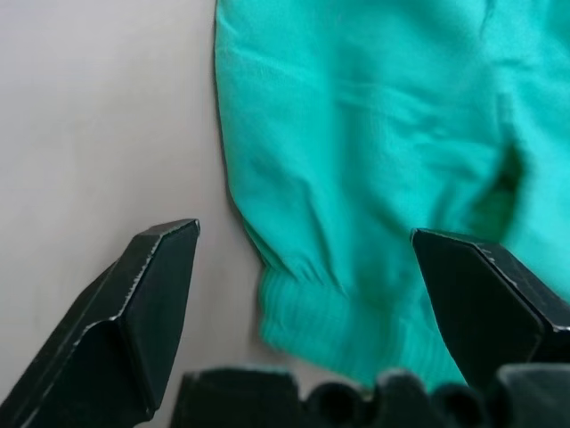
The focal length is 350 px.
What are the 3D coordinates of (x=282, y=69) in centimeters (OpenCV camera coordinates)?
(0.1, -5.0, 12.0)

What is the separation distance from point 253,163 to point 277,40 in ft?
0.14

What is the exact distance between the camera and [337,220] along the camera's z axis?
126 millimetres

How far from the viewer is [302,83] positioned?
0.12 meters

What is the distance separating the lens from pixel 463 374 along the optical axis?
79 millimetres

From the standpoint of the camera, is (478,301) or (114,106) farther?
(114,106)

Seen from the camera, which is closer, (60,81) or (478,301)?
(478,301)

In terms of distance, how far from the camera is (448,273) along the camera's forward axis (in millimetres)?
82

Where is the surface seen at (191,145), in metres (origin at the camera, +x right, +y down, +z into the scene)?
(-0.029, -0.023, 0.116)

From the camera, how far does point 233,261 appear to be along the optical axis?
12.5 cm

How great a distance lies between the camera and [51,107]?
98 mm

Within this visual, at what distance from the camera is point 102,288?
0.06 metres

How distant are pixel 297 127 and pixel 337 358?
0.270 ft

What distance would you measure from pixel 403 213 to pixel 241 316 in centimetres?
7.0

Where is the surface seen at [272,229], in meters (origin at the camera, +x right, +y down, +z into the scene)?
(-0.003, 0.005, 0.121)

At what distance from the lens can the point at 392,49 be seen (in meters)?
0.13

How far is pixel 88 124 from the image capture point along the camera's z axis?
102mm

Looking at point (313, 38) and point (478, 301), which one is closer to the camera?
point (478, 301)

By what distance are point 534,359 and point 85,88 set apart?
4.94 inches

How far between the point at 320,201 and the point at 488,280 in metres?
0.06

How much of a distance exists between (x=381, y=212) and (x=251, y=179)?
4.9cm
